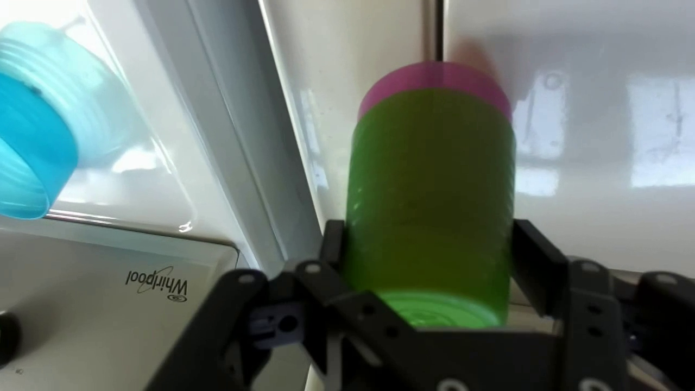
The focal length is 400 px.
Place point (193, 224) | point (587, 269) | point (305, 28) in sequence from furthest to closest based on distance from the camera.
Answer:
point (193, 224) > point (305, 28) > point (587, 269)

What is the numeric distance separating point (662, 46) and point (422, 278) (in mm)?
139

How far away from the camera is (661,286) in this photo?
110 mm

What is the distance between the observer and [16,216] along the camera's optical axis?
12.47 inches

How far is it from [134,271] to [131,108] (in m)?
0.154

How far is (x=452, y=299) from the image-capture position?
0.422 ft

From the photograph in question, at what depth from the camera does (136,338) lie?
0.326 metres

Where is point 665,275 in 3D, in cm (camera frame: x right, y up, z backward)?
(8.9, -2.2, -11.3)

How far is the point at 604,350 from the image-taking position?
0.079m

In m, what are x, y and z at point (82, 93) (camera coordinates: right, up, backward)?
(-0.181, 0.070, -0.270)

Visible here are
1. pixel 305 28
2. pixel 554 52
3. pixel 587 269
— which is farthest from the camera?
pixel 305 28

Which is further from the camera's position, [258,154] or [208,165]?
[258,154]

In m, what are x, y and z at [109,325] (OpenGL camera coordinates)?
(-0.202, -0.108, -0.335)

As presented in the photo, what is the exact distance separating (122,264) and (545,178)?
0.344m

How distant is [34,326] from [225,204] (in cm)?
21.4

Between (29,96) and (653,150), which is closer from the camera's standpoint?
(653,150)

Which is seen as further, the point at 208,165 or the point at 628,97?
the point at 208,165

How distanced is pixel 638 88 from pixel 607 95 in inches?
0.46

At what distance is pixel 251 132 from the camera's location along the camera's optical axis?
322mm

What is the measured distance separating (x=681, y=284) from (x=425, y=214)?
7.3 cm

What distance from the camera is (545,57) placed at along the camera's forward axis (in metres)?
0.177

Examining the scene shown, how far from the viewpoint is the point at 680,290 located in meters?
0.108

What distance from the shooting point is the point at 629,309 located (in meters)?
0.112
